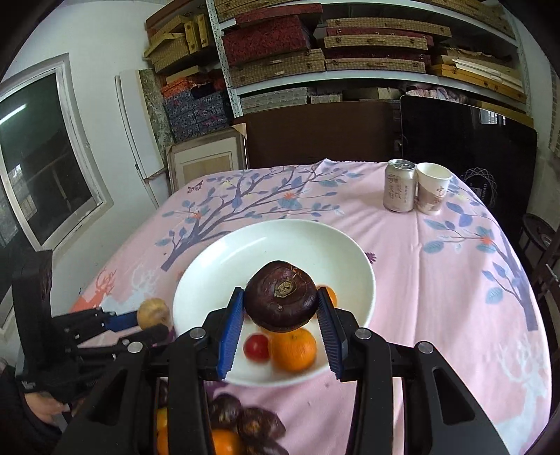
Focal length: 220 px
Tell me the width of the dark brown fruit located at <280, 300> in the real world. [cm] Roughly 3.9 cm.
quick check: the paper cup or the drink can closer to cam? The paper cup is closer to the camera.
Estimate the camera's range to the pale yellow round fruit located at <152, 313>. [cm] Somewhere near 17.2 cm.
